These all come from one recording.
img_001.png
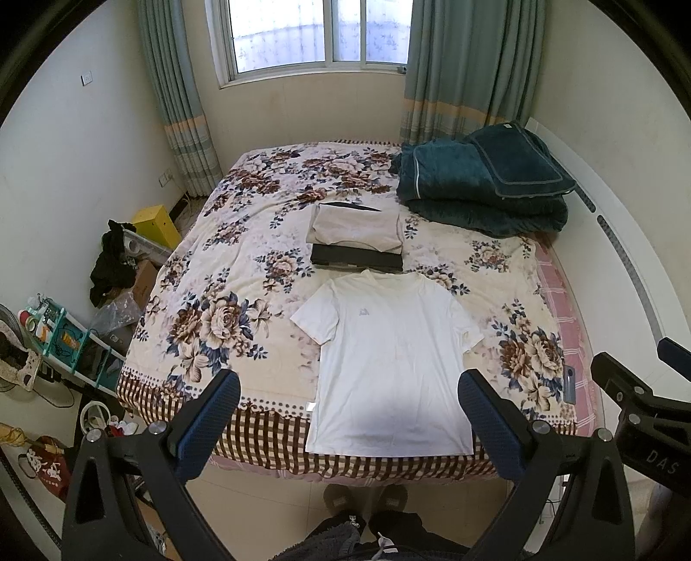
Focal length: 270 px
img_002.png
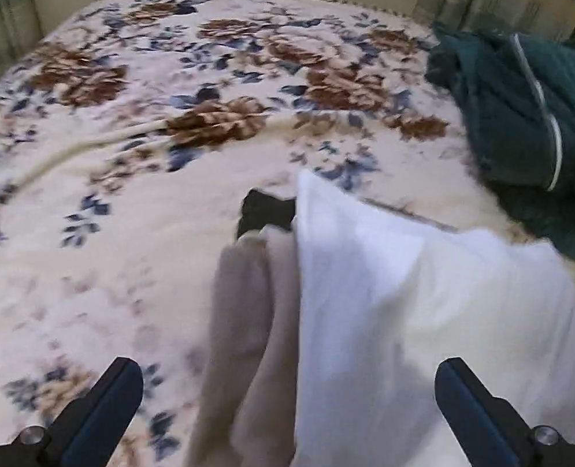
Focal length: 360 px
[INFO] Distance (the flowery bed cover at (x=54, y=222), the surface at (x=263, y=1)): 0.742 m.
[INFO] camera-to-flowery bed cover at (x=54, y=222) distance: 0.351 m.
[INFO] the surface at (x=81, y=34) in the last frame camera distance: 0.625 m.
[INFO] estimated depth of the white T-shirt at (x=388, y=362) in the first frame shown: 0.736 m.
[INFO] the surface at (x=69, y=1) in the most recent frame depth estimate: 0.931 m.
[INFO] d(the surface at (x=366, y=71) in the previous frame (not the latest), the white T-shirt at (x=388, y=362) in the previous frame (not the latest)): 1.627 m.
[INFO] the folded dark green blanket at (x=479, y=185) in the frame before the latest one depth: 0.879 m.
